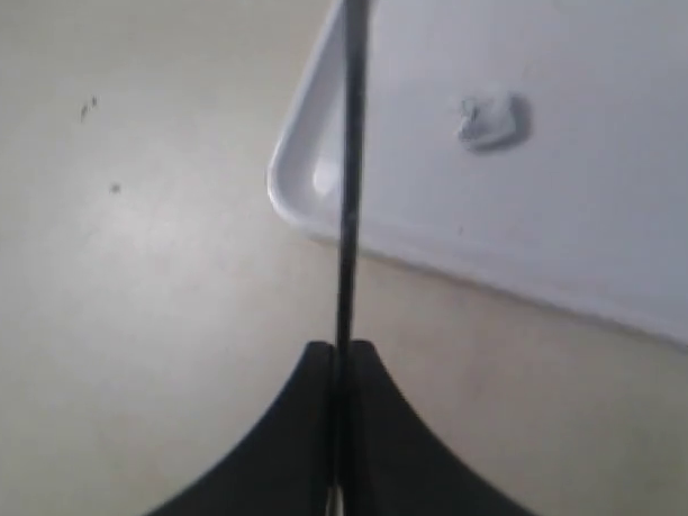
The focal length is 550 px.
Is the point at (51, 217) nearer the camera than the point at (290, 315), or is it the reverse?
the point at (290, 315)

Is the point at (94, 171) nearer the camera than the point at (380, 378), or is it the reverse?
the point at (380, 378)

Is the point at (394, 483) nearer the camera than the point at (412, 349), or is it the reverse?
the point at (394, 483)

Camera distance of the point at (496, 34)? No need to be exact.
24 cm

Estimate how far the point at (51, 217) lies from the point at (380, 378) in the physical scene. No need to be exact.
27 cm

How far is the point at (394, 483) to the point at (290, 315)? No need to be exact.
18 cm

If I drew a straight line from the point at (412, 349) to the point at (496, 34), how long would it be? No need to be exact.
14 cm

